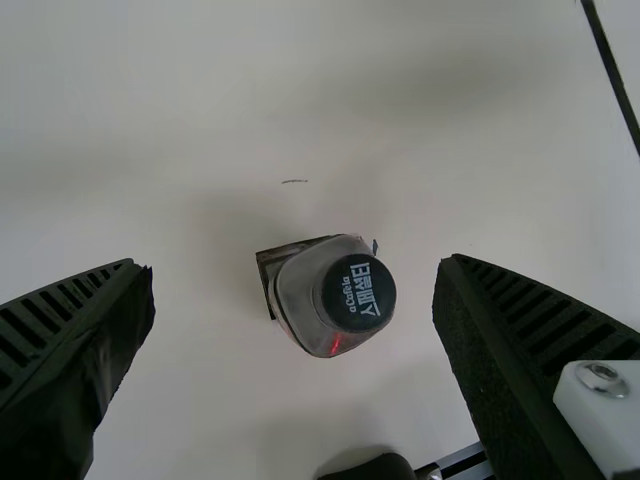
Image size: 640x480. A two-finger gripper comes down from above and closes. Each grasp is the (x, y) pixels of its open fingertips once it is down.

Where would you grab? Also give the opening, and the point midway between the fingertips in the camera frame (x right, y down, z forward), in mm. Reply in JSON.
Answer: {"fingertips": [[269, 290], [403, 292]], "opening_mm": 77, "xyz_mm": [10, 32, 217]}

